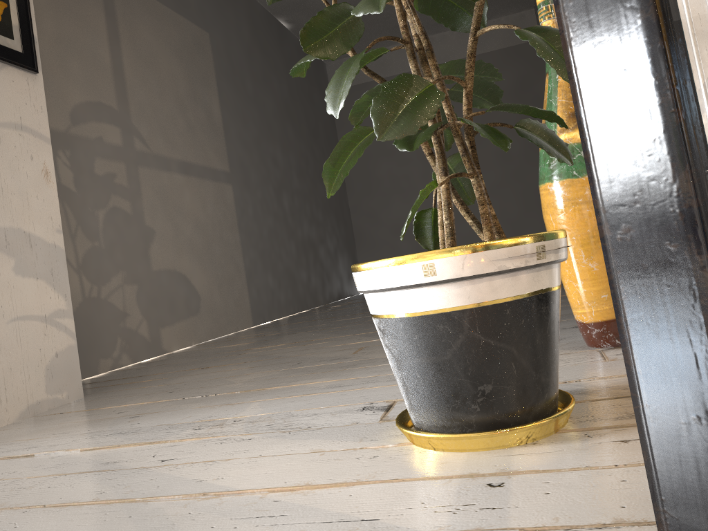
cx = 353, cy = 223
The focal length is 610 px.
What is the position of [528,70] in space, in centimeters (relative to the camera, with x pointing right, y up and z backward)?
(207, 182, -724)

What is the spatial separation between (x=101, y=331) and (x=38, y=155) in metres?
1.11

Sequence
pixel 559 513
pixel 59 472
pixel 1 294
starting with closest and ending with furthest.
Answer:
pixel 559 513
pixel 59 472
pixel 1 294

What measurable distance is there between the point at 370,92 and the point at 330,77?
7038 mm

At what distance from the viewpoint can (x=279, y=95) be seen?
601cm

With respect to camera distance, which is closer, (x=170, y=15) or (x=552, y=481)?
(x=552, y=481)

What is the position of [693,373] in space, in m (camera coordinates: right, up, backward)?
(0.24, -0.10, -0.43)

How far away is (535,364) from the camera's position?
90 cm

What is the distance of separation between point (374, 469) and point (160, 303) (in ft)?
9.28

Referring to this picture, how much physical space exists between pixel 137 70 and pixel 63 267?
1.86 m

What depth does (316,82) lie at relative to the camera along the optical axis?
7.34 m

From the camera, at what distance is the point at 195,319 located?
3.79 meters

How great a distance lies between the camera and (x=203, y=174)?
13.9ft

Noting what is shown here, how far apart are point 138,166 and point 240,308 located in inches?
53.9

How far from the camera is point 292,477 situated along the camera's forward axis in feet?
2.95

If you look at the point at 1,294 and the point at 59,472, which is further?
the point at 1,294

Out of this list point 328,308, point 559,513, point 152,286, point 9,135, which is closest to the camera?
point 559,513

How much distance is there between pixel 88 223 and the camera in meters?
3.01

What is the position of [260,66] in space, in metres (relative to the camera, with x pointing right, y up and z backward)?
(-0.87, 1.46, -5.65)

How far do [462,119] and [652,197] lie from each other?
1.78 ft

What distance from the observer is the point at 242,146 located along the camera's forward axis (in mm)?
4939

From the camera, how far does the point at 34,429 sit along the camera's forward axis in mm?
1675

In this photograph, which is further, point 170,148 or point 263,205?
point 263,205
